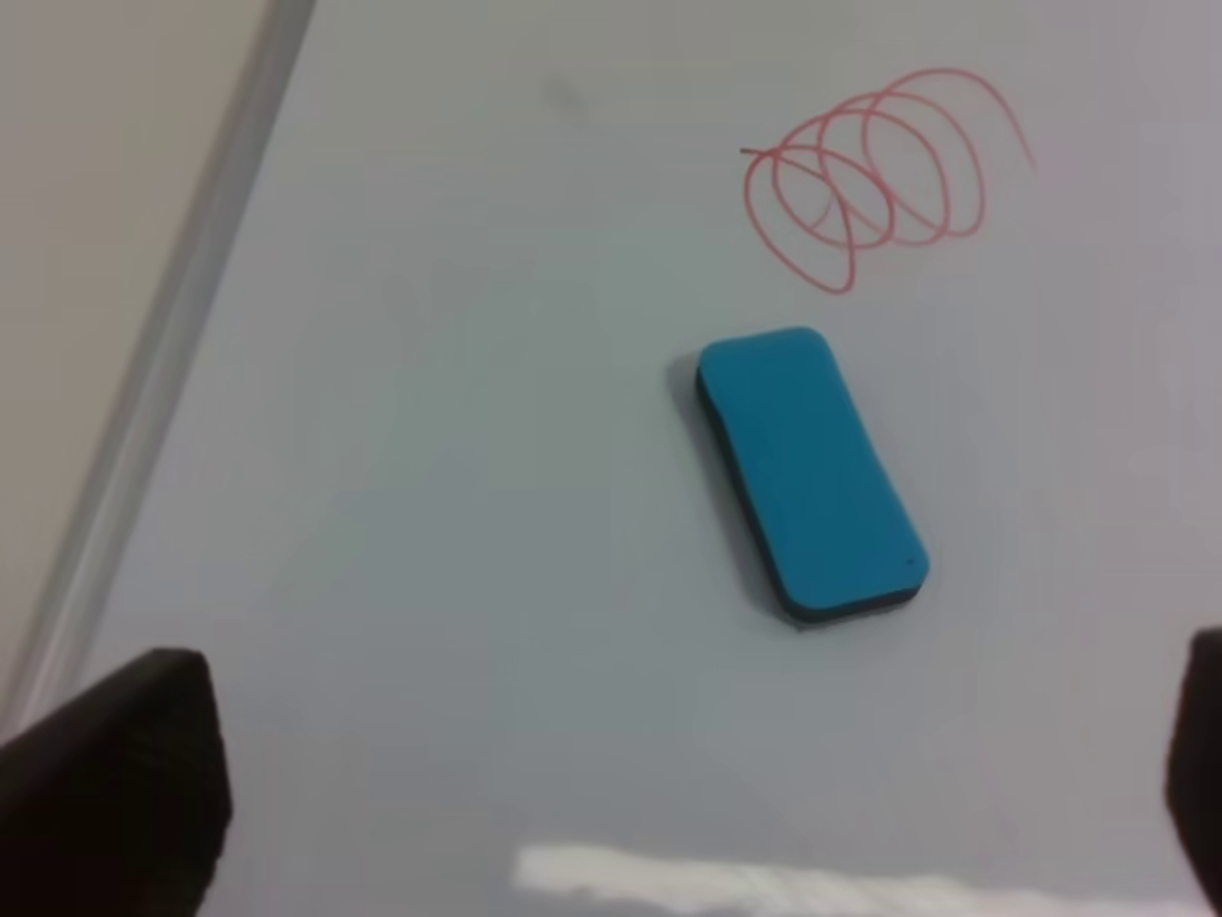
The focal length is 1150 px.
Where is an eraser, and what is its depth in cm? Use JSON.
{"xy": [812, 476], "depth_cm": 37.6}
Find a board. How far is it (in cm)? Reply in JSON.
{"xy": [480, 480], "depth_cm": 38.5}
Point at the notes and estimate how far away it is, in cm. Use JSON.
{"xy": [879, 172], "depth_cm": 47.0}
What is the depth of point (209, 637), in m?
0.347
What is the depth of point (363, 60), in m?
0.486
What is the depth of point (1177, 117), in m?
0.497
